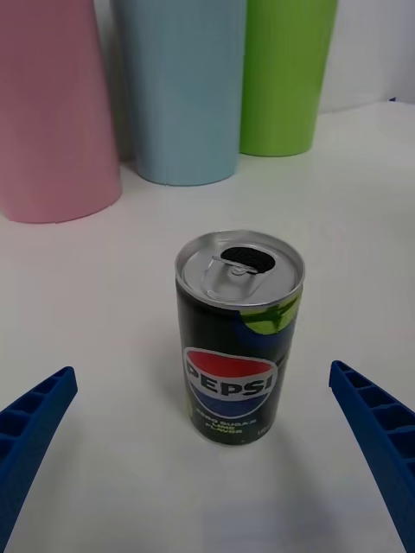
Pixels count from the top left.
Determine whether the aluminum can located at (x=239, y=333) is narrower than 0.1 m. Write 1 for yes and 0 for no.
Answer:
1
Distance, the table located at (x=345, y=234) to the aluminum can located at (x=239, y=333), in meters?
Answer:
0.262 m.
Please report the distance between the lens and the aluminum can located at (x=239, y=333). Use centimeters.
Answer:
12.5 cm.
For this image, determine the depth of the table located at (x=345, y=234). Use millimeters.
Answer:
345 mm.
